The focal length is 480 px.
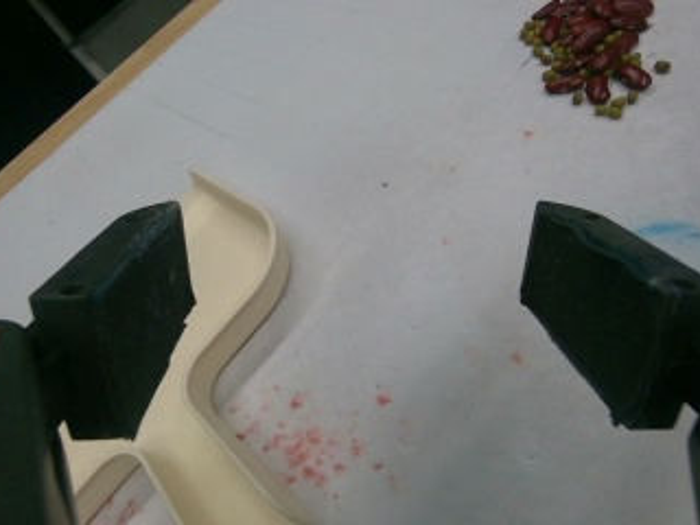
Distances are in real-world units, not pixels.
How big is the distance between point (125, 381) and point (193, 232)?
0.172m

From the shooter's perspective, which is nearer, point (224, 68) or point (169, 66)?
point (224, 68)

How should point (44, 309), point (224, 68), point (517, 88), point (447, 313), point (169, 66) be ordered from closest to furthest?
1. point (44, 309)
2. point (447, 313)
3. point (517, 88)
4. point (224, 68)
5. point (169, 66)

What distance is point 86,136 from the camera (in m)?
0.351

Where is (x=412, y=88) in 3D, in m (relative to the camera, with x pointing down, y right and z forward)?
(-0.090, 0.032, 0.246)

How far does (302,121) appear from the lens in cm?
26.4

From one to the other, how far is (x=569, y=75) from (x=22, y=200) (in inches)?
14.04

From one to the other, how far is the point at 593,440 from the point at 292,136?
0.199m

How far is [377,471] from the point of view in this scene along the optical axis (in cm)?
15.0

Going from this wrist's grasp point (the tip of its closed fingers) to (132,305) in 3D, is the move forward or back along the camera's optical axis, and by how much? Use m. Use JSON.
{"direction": "back", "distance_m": 0.026}

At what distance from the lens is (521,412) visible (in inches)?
5.69

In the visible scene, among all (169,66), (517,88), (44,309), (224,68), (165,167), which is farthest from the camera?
(169,66)

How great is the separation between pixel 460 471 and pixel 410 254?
0.267 ft

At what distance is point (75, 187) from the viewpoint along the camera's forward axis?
31.5 cm

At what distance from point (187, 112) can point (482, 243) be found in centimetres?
22.9

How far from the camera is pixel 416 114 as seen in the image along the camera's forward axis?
0.765ft

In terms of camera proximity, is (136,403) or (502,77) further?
(502,77)

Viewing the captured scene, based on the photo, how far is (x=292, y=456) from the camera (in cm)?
16.2

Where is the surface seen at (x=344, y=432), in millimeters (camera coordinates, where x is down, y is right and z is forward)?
(57, -2, 160)

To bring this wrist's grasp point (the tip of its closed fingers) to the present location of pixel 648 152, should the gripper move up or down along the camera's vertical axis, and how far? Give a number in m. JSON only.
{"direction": "up", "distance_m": 0.036}

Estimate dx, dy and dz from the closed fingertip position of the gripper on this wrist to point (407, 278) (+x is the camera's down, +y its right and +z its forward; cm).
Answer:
(1.1, 2.1, 7.7)

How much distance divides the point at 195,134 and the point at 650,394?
11.10 inches

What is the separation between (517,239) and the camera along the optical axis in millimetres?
177

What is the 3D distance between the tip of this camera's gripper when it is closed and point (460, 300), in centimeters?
7.7

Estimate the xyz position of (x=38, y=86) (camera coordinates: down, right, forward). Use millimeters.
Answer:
(-563, -996, 1469)

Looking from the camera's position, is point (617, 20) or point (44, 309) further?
point (617, 20)

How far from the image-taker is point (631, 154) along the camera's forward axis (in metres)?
0.179
